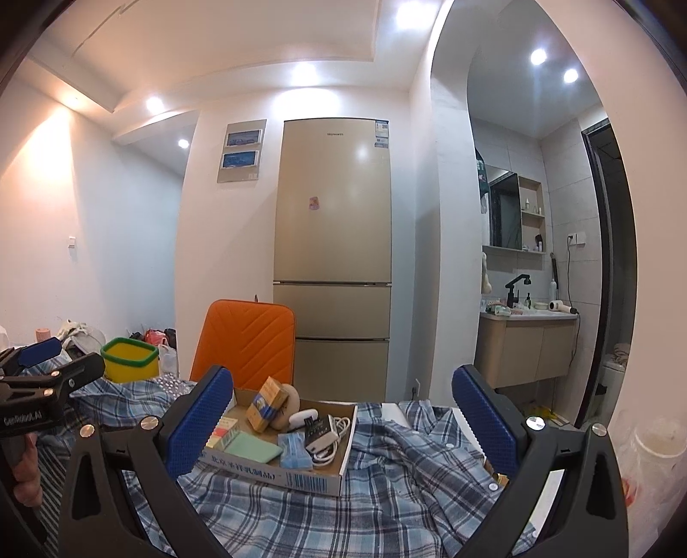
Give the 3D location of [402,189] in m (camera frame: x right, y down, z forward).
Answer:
(0.393, -0.660, 1.625)

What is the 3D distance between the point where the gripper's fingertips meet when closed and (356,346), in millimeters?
1038

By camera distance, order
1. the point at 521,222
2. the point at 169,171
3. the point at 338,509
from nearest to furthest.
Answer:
the point at 338,509 < the point at 521,222 < the point at 169,171

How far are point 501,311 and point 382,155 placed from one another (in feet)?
3.196

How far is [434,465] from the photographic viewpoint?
10.13 inches

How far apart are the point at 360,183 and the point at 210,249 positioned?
3.714 feet

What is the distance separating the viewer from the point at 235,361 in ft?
2.414

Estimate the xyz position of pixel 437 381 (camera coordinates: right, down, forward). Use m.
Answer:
(0.481, 0.470, 1.227)

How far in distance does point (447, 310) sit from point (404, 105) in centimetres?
152.2

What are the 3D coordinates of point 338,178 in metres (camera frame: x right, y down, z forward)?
(-0.021, -0.499, 1.112)

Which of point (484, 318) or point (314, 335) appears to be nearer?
point (314, 335)

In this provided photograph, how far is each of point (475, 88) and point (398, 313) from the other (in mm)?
1709

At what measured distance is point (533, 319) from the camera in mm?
1184

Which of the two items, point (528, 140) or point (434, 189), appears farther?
point (528, 140)

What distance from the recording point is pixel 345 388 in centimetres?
115.2

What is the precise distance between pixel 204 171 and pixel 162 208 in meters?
1.811

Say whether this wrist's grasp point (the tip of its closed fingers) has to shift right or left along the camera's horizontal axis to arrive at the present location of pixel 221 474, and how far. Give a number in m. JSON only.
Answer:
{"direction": "left", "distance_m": 0.160}

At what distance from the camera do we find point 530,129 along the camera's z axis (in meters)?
1.484

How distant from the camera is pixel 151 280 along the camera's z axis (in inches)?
107.65

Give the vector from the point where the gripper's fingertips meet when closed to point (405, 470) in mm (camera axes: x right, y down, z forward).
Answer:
(82, 205, 156)

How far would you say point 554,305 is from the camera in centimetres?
138.8

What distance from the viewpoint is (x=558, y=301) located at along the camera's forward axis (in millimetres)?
1370

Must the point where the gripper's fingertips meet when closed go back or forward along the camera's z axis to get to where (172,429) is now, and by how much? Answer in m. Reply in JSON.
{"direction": "back", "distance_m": 0.068}

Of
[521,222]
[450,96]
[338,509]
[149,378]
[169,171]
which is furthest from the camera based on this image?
[169,171]

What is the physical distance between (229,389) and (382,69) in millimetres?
2043

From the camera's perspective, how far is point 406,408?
0.473 meters

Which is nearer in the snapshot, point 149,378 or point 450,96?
point 149,378
